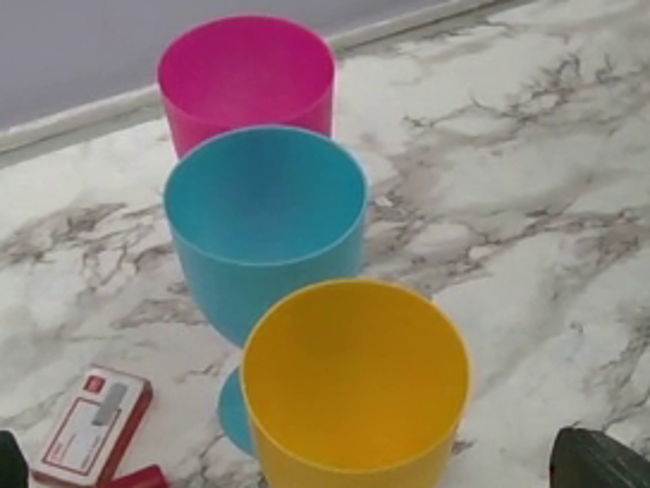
To centre the small red-and-white box at (99,419) by trimming the frame, which side should I trim, left or right?
right

Suppose the picture is rotated 270 degrees clockwise. Is the small red-and-white box at (99,419) then in the bottom or top half?
bottom

